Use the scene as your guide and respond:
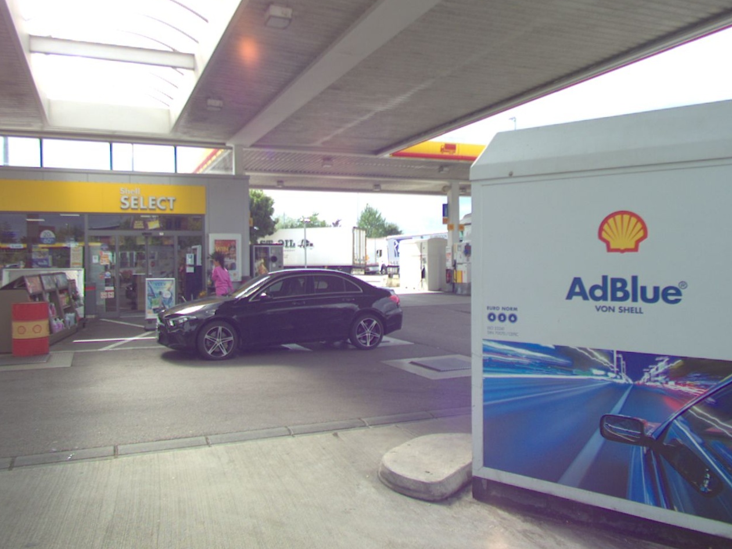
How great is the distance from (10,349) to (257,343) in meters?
4.49

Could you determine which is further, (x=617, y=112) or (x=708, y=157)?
(x=617, y=112)

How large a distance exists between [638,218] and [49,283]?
1137 cm

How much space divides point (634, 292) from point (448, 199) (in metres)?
23.6

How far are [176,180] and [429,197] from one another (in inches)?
701

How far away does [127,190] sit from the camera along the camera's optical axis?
15.6 m

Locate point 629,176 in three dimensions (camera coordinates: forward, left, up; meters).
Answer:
(3.24, -1.42, 0.52)

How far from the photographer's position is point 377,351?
1043 cm

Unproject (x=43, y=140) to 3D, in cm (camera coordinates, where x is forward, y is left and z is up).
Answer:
(1509, 879, 353)

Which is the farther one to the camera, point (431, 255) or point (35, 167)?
point (431, 255)

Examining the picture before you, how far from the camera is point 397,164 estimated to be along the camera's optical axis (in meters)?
21.9

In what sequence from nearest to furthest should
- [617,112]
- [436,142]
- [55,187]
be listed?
[617,112] → [55,187] → [436,142]

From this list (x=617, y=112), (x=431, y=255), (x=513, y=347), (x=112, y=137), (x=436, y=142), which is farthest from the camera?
(x=431, y=255)

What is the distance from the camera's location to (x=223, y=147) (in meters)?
17.2

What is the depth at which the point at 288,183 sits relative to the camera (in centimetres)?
2607

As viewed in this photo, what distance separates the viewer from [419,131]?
641 inches

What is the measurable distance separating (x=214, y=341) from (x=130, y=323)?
6617mm

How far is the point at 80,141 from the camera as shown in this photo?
50.7 feet

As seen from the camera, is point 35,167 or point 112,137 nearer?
point 35,167

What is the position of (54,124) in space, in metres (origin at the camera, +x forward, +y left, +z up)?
(14.29, 8.04, 3.76)

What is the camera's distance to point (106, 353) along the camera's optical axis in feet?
33.6

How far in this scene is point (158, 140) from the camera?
16366 mm

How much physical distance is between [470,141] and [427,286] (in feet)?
27.6
